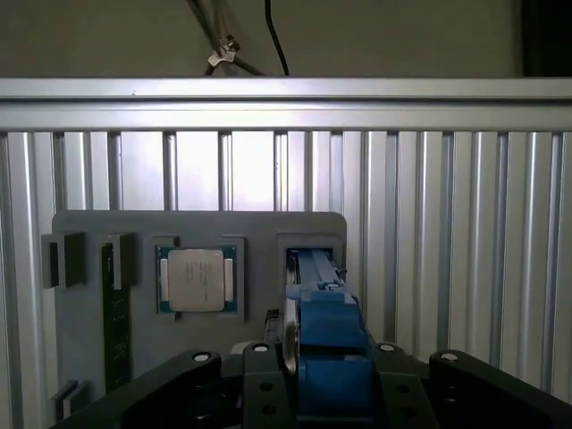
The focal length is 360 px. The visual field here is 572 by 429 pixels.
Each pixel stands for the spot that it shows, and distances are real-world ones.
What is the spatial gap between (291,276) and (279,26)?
98.4 centimetres

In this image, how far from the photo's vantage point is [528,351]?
259 millimetres

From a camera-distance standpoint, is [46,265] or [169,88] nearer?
[46,265]

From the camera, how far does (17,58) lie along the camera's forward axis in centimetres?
103.5

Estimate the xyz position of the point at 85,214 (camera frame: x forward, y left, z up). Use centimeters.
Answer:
(24.0, 13.7, 0.4)

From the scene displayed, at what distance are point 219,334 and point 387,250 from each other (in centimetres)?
13.3

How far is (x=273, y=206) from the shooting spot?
0.250 meters

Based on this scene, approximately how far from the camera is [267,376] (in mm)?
89

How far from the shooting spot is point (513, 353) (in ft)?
0.849

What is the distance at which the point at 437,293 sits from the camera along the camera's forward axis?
0.256m

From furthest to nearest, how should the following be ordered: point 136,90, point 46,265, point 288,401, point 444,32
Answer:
point 444,32, point 136,90, point 46,265, point 288,401

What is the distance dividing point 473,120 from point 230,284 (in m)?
0.206

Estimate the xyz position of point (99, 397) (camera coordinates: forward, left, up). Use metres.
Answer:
(0.245, 0.130, -0.124)

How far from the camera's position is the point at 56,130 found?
0.247 meters

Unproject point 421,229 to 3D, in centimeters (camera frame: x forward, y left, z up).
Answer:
(25.5, -9.8, -0.7)

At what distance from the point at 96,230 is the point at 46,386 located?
0.413 feet

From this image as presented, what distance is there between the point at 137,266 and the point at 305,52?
3.087 ft

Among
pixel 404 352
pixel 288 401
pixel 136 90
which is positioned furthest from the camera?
pixel 136 90

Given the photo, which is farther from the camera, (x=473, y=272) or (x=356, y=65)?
(x=356, y=65)

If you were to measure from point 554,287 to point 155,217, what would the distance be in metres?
0.292

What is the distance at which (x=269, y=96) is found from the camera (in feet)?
0.808

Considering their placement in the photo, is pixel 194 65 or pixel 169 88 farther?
pixel 194 65

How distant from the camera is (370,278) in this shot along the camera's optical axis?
255 mm
